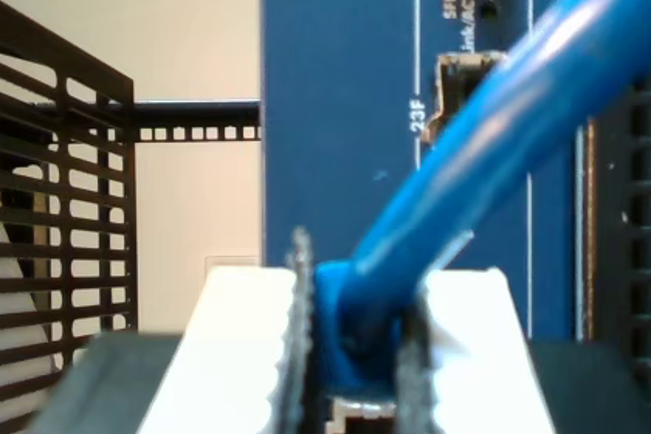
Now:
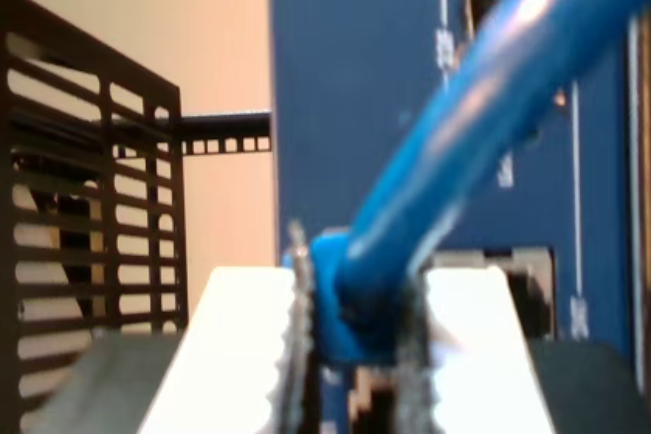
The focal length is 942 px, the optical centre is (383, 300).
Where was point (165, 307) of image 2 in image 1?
[114, 301]
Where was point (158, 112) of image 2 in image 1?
[111, 103]
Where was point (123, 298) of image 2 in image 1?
[75, 293]
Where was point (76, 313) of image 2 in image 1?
[30, 308]
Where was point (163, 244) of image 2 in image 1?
[113, 237]
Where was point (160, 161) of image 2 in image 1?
[112, 155]
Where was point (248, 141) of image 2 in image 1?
[197, 131]
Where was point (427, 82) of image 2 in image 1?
[401, 146]
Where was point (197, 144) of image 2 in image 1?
[145, 131]
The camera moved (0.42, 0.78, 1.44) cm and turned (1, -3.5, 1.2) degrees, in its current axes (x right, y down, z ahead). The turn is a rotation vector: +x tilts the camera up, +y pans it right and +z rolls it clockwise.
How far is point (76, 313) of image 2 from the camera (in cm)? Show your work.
Same point in image 1: (30, 308)
Lens distortion: small
Corrected for the turn = (30, 308) rotated by (-1, 3.5, -1.2) degrees = (95, 331)
Shift in x = 95 - 76 = 19 px
Pixels from centre = 95 - 383 = -288 px
Depth = (focal length × move right - pixels from centre × move ahead) / shift = (942 × 0.42 - (-288) × 1.44) / 19 = (395.64 - (-414.72)) / 19 = 810.36 / 19 = 42.7 cm
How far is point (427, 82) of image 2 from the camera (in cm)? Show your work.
Same point in image 1: (401, 146)
Lens distortion: small
Corrected for the turn = (401, 146) rotated by (-1, 3.5, -1.2) degrees = (456, 161)
Shift in y = 161 - 82 = 79 px
Pixels from centre = 161 - 300 = -139 px
Depth = (focal length × move down - pixels from centre × move ahead) / shift = (942 × 0.78 - (-139) × 1.44) / 79 = (734.76 - (-200.16)) / 79 = 934.92 / 79 = 11.8 cm
